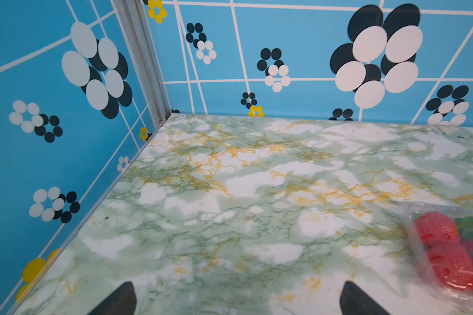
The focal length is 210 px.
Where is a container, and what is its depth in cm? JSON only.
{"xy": [466, 244], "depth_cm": 20.8}
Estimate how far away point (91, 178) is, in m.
0.361
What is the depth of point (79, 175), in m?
0.337
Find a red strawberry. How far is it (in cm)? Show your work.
Location: (451, 262)
Endpoints: (436, 276), (472, 260)
Apparent size = sqrt((472 - 436)^2 + (276 - 260)^2) = 39 px
Actual size ≈ 3.6 cm
Distance = focal length * actual size / apparent size = 210 * 3.6 / 39 = 19.4 cm
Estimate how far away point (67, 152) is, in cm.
31.4
